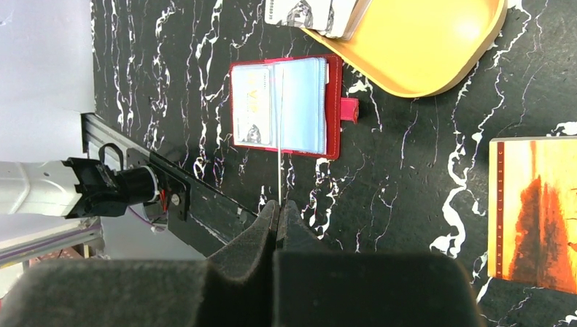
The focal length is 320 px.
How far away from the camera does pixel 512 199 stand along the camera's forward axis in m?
0.216

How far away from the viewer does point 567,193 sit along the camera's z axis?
0.197m

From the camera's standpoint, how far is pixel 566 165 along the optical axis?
0.195 metres

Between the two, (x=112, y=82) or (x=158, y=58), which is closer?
(x=158, y=58)

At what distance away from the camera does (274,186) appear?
0.390m

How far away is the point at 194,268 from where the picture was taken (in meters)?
0.035

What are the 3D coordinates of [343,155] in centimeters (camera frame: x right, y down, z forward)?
(5.7, -0.8, 32.1)

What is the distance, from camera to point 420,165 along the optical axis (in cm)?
27.4

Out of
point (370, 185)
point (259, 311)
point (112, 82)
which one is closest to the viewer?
point (259, 311)

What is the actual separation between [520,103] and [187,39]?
0.407 m

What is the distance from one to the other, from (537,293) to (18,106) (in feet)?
2.814

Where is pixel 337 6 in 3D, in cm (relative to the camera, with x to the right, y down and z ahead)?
(4.1, -13.1, 26.5)

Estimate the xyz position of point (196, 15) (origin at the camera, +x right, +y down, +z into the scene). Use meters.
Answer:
(-0.124, -0.199, 0.432)

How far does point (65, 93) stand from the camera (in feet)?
2.262

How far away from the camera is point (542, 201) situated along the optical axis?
0.206 m

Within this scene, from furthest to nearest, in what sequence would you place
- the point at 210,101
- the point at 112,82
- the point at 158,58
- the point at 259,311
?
1. the point at 112,82
2. the point at 158,58
3. the point at 210,101
4. the point at 259,311

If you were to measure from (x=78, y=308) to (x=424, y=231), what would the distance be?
0.961 feet

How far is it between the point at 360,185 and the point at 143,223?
500 millimetres

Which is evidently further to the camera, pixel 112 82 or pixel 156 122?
pixel 112 82

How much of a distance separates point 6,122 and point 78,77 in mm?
158

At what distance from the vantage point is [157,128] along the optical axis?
0.542 m

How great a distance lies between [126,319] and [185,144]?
1.613ft

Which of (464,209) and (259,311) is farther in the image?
(464,209)
